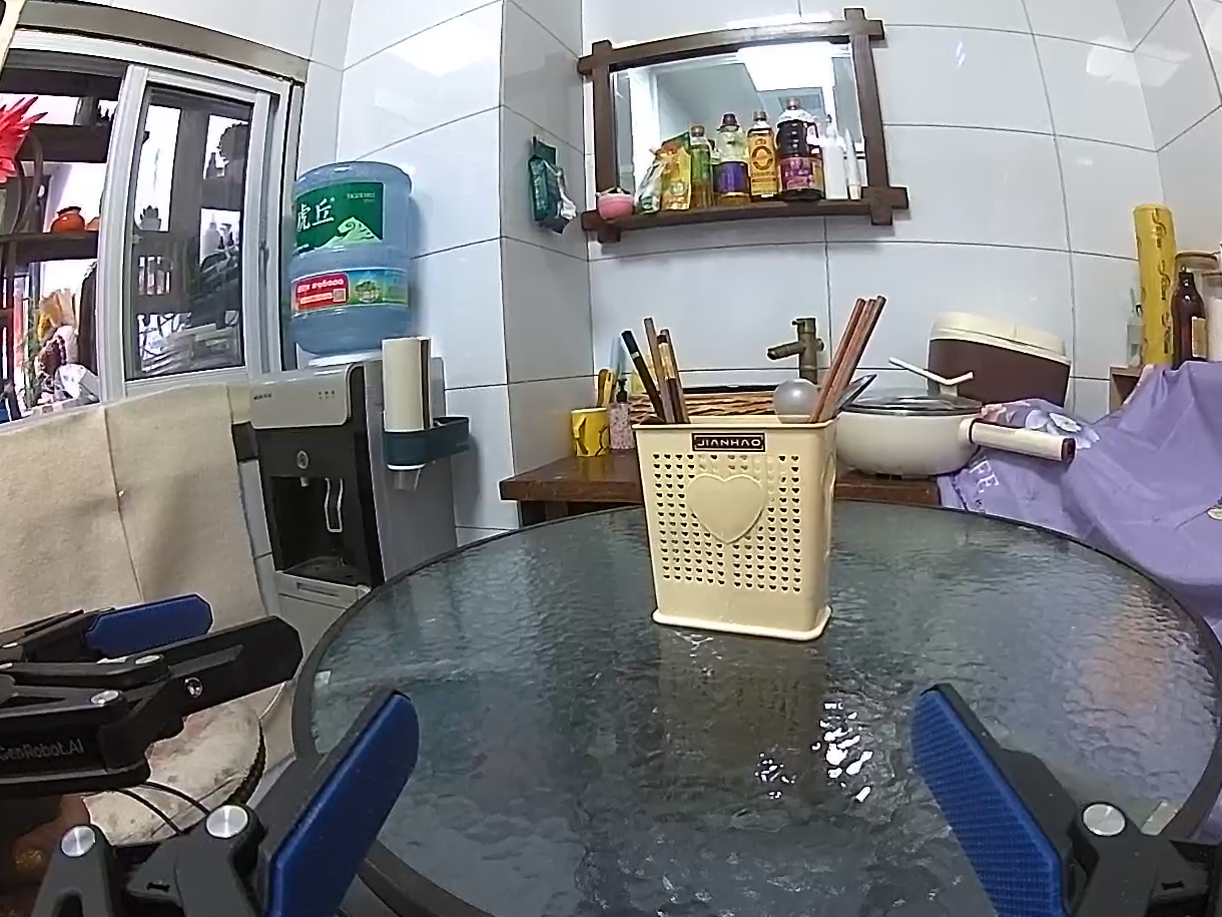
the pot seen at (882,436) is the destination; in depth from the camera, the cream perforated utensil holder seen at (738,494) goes farther
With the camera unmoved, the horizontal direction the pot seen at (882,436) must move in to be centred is left.
